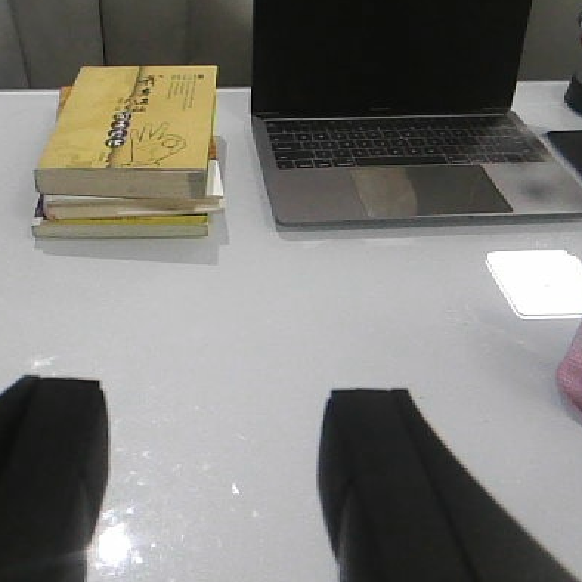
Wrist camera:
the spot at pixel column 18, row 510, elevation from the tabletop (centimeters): 30.8
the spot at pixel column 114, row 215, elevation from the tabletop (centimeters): 2.1
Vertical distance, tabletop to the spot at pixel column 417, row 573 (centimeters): 31.3
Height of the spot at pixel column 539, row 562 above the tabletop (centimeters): 31.3
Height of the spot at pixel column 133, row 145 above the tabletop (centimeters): 6.6
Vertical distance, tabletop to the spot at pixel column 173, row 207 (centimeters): 2.7
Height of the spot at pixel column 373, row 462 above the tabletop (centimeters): 30.6
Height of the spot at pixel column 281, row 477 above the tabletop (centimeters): 0.0
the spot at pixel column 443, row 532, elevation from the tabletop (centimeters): 31.1
